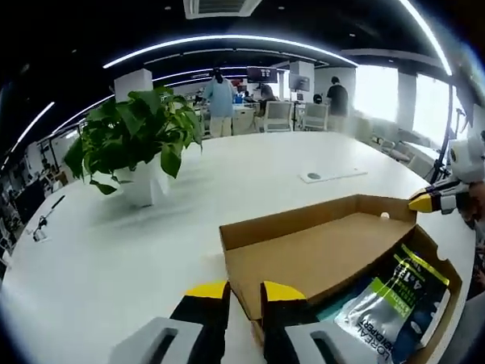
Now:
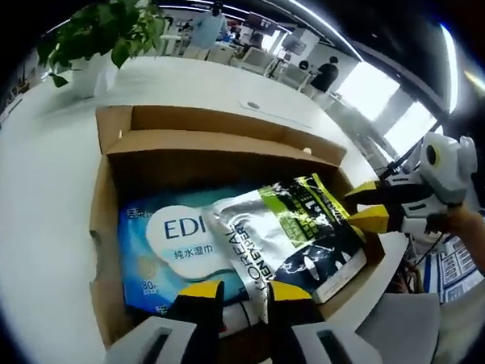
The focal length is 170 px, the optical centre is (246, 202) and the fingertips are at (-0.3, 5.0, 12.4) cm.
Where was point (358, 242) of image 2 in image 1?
[443, 287]
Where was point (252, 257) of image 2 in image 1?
[377, 340]
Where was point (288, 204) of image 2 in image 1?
[393, 286]
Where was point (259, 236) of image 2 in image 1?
[379, 322]
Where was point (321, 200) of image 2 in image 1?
[413, 267]
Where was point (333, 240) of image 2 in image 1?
[427, 297]
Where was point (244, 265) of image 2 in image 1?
[373, 348]
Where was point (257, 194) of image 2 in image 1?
[370, 290]
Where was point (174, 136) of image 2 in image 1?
[277, 250]
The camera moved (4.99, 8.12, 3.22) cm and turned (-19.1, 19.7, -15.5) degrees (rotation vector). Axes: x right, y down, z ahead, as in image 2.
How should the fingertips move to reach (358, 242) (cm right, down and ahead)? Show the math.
Same point in image 1: (443, 287)
Lens distortion: too large to triangulate
Estimated depth ≈ 17.0 cm
Right of the camera ≈ 13.7 cm
Down from the camera ≈ 4.8 cm
From the fingertips = (right, down, depth) - fingertips = (13.7, 4.8, 17.0) - (-0.3, 5.0, 12.4) = (14.0, -0.2, 4.6) cm
Between the fingers? no
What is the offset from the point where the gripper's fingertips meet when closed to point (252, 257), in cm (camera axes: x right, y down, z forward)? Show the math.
Same point in image 1: (377, 340)
Lens distortion: too large to triangulate
Estimated depth ≈ 13.7 cm
Right of the camera = (x - centre x) · depth / focal length = (252 - 246) · 13.7 / 170 = 0.5 cm
Down from the camera = (y - centre y) · depth / focal length = (257 - 202) · 13.7 / 170 = 4.4 cm
From the fingertips = (right, down, depth) - fingertips = (0.5, 4.4, 13.7) - (-0.3, 5.0, 12.4) = (0.8, -0.6, 1.3) cm
Between the fingers? maybe
